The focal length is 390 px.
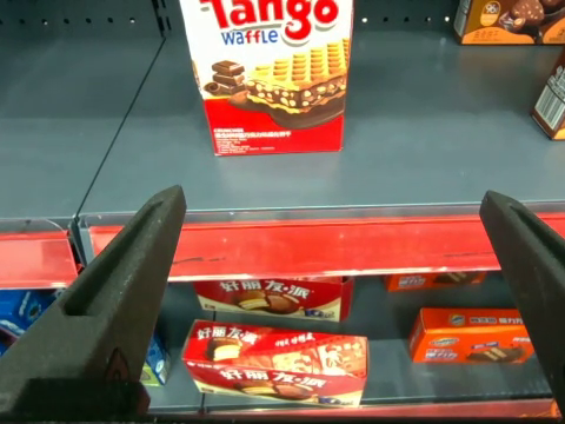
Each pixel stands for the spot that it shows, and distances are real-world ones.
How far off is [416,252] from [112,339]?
8.19 inches

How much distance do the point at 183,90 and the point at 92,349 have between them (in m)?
0.308

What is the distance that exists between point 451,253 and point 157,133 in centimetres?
23.0

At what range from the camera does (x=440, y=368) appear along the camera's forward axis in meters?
0.548

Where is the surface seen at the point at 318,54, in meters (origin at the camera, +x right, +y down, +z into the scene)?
(0.021, -0.092, 0.223)

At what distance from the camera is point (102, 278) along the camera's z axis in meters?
0.086

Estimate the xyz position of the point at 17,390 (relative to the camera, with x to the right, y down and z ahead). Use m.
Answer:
(-0.041, 0.028, 0.062)

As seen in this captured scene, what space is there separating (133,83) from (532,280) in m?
0.355

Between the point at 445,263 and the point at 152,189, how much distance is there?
19.9cm

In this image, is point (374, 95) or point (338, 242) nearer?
point (338, 242)

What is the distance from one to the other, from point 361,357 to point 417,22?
1.296 ft

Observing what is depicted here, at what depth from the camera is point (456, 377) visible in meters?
0.539

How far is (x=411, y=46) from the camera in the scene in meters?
0.396

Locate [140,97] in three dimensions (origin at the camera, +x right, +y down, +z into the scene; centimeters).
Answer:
(-12.1, -9.8, 33.6)

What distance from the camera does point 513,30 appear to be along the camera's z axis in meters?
0.387

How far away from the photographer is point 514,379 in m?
0.530

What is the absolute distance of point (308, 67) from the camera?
22.9 centimetres

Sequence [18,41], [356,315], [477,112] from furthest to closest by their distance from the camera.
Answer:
[356,315]
[18,41]
[477,112]

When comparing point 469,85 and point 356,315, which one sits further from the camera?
point 356,315

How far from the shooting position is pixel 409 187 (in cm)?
25.0

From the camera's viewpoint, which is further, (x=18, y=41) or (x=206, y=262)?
(x=18, y=41)

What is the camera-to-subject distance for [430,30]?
1.379 feet

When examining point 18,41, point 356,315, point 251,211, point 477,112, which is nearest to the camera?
point 251,211
